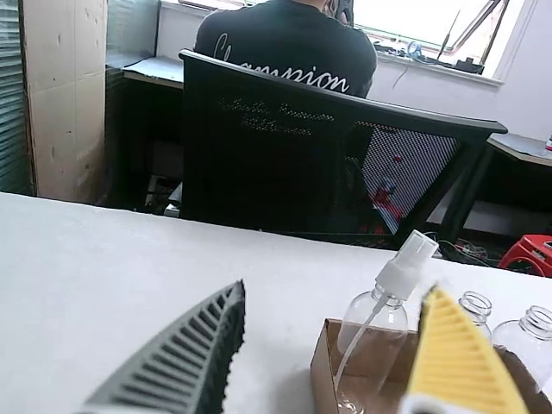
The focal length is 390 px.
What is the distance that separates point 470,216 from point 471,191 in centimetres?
24.8

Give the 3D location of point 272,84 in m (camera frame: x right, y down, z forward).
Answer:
(-0.006, -0.159, 0.499)

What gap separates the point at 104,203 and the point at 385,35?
1831 mm

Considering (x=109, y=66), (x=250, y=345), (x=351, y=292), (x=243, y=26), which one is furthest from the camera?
(x=109, y=66)

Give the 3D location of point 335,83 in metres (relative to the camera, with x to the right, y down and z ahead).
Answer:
(0.135, -0.288, 0.902)

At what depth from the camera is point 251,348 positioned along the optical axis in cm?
32.8

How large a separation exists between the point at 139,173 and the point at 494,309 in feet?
5.860

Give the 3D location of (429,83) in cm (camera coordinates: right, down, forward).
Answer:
(85.6, -70.0, 219.3)

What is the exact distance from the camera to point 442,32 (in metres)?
2.299

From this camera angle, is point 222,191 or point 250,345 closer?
point 250,345

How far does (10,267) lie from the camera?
358 millimetres

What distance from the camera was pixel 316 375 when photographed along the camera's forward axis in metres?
0.297

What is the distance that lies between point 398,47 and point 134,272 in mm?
2288

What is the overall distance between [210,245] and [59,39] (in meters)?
0.869

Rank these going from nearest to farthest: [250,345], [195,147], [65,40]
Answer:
[250,345]
[195,147]
[65,40]

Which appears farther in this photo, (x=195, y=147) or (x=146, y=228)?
(x=195, y=147)

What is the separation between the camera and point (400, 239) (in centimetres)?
73.0

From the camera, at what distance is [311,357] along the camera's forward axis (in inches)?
13.07

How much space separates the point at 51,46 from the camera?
970 millimetres

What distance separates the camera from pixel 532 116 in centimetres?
221.5

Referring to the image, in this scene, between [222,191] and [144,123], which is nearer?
[222,191]

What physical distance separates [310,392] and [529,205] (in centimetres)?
218.7

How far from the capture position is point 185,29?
1980 mm
